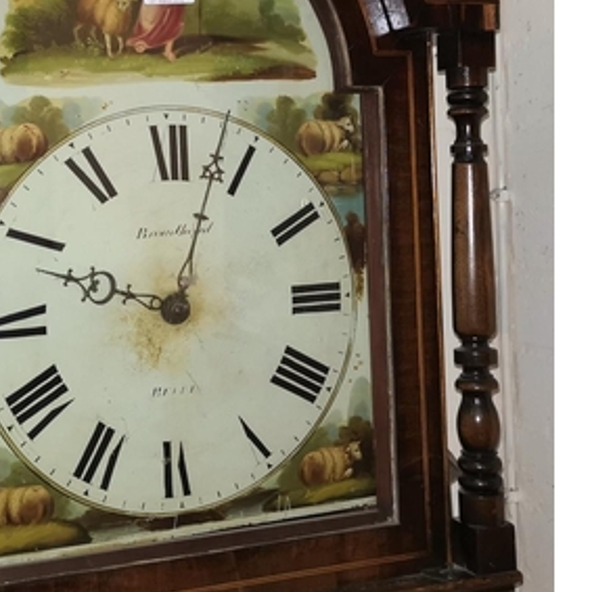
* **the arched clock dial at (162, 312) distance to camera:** 1275 millimetres.
